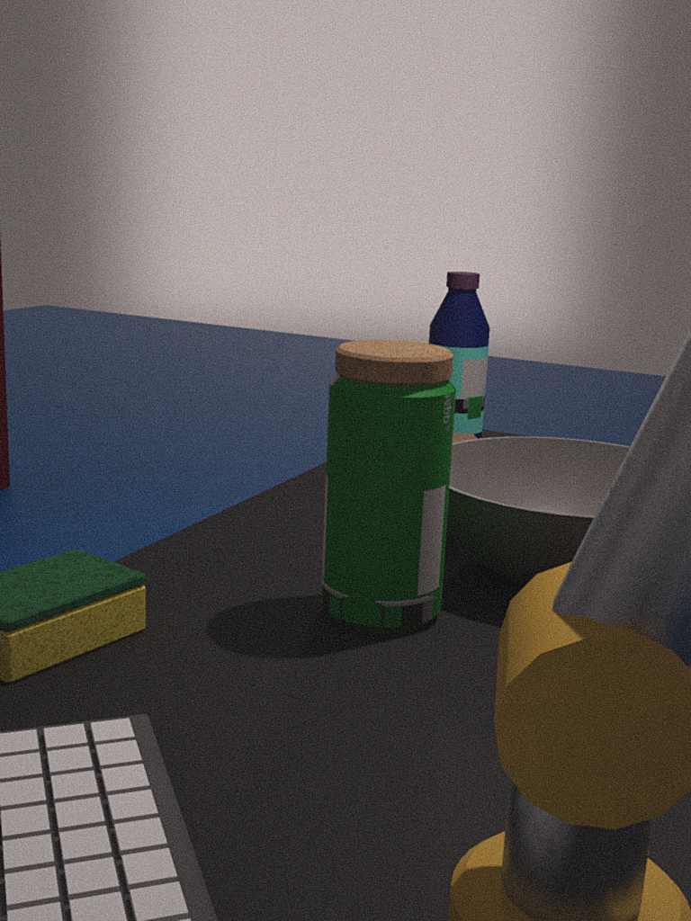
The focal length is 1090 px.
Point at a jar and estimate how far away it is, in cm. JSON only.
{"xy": [387, 484], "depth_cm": 57.1}
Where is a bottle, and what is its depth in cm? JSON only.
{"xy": [467, 347], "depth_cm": 98.3}
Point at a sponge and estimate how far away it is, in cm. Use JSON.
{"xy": [65, 610], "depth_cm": 53.9}
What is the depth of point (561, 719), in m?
0.29
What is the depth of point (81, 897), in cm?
35.0
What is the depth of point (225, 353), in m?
5.29
